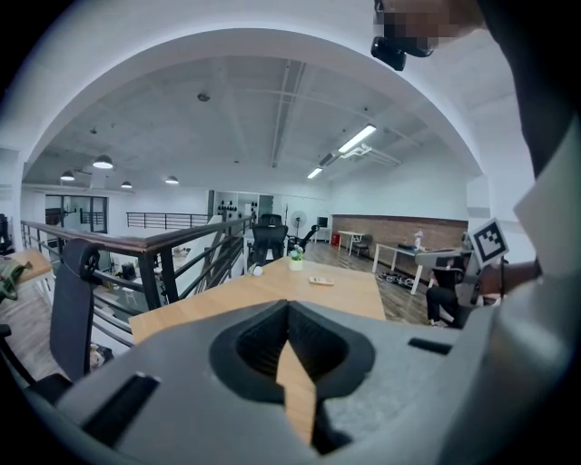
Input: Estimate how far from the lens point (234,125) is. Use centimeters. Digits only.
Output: 282.6
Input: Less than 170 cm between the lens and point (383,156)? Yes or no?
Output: No.
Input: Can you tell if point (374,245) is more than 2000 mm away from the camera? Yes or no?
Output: Yes.
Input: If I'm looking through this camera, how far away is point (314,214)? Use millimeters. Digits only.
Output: 5640
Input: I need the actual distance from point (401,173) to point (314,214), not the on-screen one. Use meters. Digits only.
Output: 3.498
